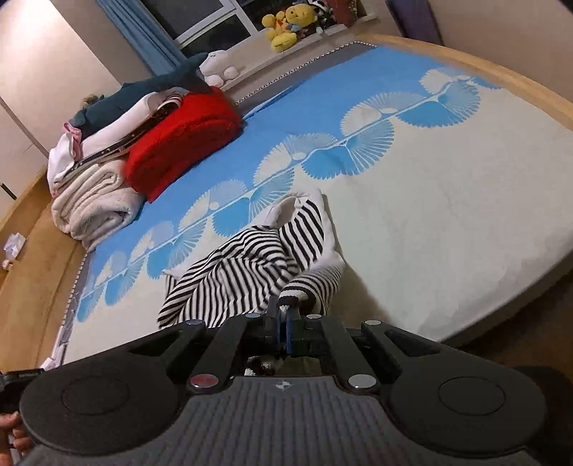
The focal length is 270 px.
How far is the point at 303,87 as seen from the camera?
3.490 feet

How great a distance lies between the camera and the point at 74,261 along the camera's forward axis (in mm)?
1206

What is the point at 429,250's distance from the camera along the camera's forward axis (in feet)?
1.205

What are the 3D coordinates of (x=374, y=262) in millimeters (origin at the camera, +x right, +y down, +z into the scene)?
(142, 35, 411)

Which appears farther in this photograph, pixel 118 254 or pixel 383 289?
pixel 118 254

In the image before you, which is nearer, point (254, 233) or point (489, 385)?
point (489, 385)

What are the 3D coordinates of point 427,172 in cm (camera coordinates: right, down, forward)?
(27.6, -13.2, 45.6)

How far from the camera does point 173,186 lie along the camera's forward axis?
111.2 centimetres

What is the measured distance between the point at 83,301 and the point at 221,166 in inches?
35.72

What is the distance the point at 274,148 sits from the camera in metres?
0.825

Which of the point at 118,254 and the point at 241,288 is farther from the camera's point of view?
the point at 118,254

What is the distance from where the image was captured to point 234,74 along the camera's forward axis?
132.1 cm

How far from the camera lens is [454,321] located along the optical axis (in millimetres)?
292

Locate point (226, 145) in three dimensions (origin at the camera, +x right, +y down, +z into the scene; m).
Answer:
(-0.244, -0.401, 1.072)

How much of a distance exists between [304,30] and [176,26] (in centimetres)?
125.1

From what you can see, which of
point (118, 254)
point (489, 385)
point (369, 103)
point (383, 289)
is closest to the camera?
point (489, 385)

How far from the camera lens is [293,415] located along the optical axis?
0.154 ft

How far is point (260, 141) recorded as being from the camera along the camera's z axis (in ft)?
3.019

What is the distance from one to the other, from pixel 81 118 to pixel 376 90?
4.544ft

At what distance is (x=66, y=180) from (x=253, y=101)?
1.088 metres

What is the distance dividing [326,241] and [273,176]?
0.341 metres

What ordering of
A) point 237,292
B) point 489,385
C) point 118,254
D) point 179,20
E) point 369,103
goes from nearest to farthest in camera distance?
point 489,385
point 237,292
point 369,103
point 118,254
point 179,20

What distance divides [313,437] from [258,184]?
2.429 ft
